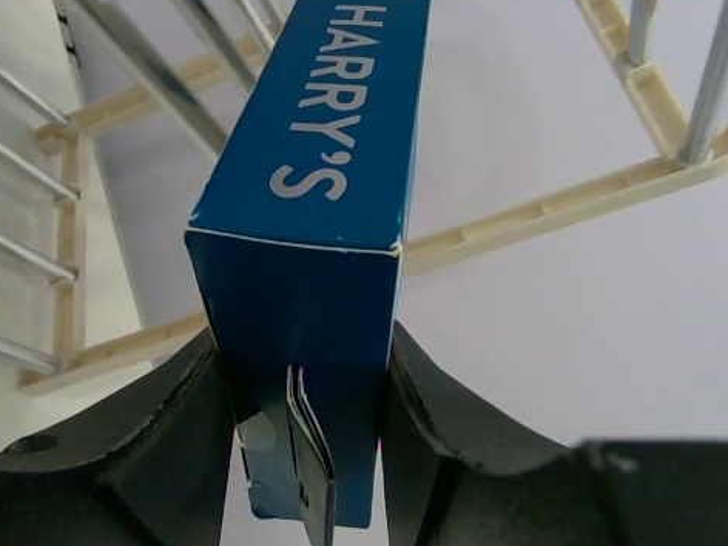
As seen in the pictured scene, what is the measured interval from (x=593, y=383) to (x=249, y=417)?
385mm

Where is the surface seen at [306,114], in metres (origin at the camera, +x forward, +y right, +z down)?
(0.108, -0.010, -0.028)

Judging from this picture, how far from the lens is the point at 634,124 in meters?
0.444

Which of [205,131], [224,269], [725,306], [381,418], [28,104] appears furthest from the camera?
[725,306]

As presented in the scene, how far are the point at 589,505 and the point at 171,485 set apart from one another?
63mm

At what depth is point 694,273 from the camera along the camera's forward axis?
0.441 meters

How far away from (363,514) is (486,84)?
0.390 m

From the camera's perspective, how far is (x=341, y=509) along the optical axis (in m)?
0.142

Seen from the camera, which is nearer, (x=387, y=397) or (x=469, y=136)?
(x=387, y=397)

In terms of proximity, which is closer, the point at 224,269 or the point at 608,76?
the point at 224,269

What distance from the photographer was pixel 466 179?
1.533ft

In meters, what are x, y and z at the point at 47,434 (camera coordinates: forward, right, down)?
(0.077, -0.042, 0.021)

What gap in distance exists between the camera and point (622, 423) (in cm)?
44.9

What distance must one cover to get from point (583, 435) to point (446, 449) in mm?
422

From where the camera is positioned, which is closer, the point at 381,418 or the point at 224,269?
the point at 224,269

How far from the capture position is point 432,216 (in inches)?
18.57

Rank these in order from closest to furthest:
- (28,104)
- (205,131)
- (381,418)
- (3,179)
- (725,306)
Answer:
(381,418) → (205,131) → (3,179) → (28,104) → (725,306)

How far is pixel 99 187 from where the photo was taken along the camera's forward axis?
1.483 ft

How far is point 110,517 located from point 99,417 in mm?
27

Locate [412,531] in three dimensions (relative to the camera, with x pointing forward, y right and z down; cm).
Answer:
(8.1, 0.6, 3.4)

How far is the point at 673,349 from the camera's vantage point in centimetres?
44.3

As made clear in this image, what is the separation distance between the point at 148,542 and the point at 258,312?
0.038 m

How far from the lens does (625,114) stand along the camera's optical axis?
445 mm
